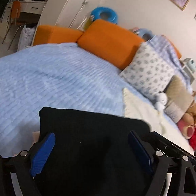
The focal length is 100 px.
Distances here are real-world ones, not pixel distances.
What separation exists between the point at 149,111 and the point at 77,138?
0.63 meters

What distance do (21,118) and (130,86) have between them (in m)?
0.77

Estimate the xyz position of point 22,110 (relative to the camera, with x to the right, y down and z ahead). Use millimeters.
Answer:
(-203, 32, 229)

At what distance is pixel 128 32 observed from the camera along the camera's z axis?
850mm

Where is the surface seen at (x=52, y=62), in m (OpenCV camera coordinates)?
(-0.214, -0.172, 0.453)

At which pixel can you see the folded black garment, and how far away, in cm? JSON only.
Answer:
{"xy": [89, 132], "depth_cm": 14.9}

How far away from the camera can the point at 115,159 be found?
0.13m

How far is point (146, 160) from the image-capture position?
6.7cm

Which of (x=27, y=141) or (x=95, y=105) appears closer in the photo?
(x=27, y=141)

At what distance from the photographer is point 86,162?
116mm

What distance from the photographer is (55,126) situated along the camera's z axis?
5.28 inches

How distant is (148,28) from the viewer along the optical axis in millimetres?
964

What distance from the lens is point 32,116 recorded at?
23.7 centimetres

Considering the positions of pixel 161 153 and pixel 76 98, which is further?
pixel 76 98

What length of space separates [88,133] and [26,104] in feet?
0.71

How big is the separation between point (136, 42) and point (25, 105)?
97.3 centimetres

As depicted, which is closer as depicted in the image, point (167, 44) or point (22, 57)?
point (22, 57)

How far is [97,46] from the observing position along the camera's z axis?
0.86m
